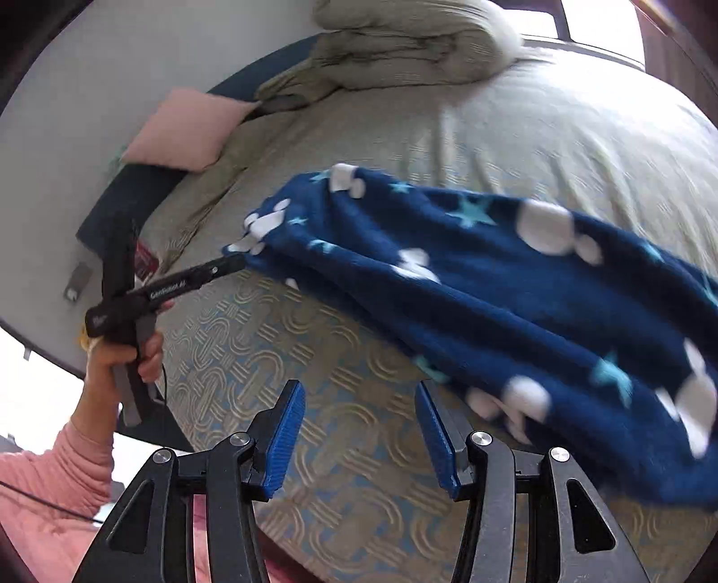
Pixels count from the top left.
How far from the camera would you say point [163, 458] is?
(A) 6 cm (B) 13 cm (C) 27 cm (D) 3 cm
A

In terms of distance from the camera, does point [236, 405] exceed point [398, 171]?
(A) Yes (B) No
B

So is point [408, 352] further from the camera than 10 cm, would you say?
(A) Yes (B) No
A

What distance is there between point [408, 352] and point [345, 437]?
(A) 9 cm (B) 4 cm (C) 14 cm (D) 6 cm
A

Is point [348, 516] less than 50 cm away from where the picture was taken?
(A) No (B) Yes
B

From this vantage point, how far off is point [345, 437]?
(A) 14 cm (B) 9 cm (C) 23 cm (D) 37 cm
C

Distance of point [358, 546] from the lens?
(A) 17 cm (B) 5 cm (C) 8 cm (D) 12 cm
A

